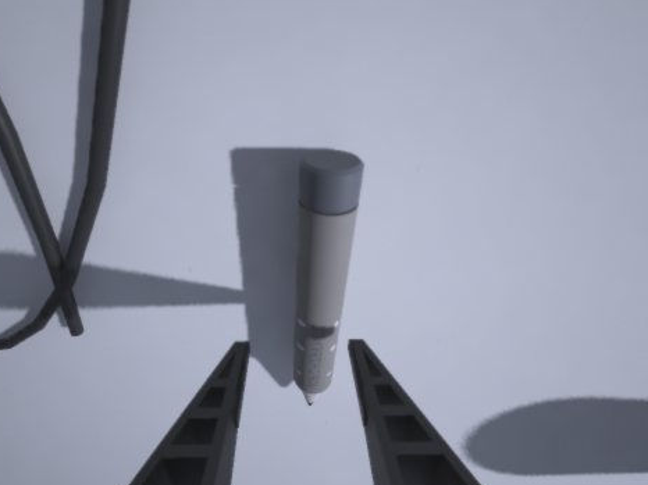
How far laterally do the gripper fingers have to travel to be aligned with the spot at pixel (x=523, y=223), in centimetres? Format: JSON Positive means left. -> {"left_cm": -7}
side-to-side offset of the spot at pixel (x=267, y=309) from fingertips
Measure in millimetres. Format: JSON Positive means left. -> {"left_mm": 12}
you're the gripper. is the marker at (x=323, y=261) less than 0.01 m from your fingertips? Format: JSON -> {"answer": false}
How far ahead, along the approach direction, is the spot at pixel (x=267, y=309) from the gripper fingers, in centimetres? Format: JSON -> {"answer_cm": 2}
